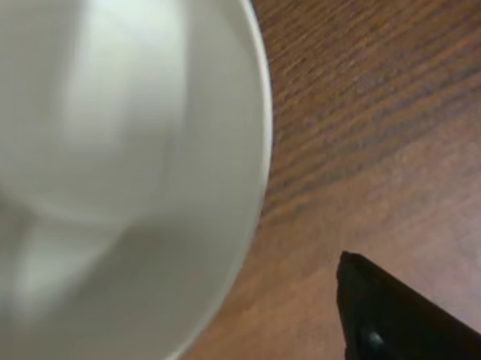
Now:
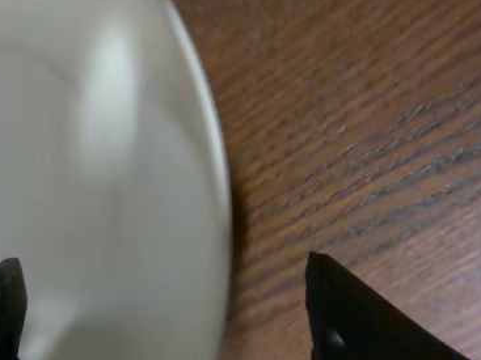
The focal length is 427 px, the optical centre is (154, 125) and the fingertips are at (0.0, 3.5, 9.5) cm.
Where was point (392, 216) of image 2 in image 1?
[391, 130]
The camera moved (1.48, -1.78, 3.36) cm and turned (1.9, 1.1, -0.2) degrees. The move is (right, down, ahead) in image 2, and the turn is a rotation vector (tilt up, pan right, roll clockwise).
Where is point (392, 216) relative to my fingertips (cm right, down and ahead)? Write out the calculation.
Same point in image 1: (391, 130)
Lens distortion: small
Corrected for the turn = (391, 130) rotated by (-1.9, -1.1, 0.2) degrees = (381, 145)
Disparity in y = 145 − 216 = -71 px
Pixels from centre = 145 − 125 = 20 px
Depth = (focal length × move down − pixels from centre × move ahead) / disparity = (427 × (-1.78) − 20 × 3.36) / (-71) = (-760.06 − 67.2) / (-71) = -827.26 / (-71) = 11.7 cm
Right of the camera = (x − centre x) × depth / focal length = (392 − 154) × 11.7 / 427 = 6.5 cm
Down from the camera = (y − centre y) × depth / focal length = (216 − 125) × 11.7 / 427 = 2.5 cm
Offset = (right, down, depth) − fingertips = (6.5, 2.5, 11.7) − (0.0, 3.5, 9.5) = (6.5, -1.0, 2.2) cm
Between the fingers? no
